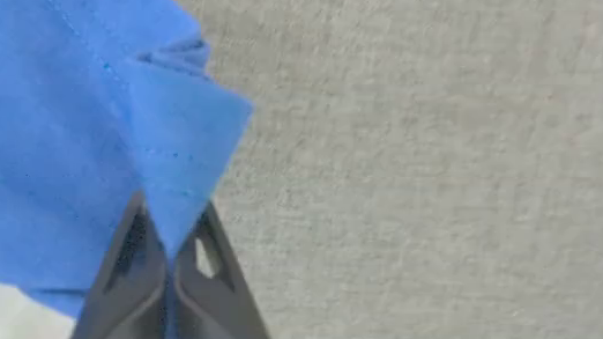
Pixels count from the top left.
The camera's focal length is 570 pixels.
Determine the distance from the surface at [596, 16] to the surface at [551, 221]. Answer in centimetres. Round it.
6 cm
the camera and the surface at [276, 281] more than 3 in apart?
Yep
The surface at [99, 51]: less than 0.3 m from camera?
Yep
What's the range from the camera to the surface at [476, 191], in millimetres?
175 mm
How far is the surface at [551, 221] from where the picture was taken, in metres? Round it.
0.18 m
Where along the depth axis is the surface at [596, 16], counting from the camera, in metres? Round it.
0.17 m
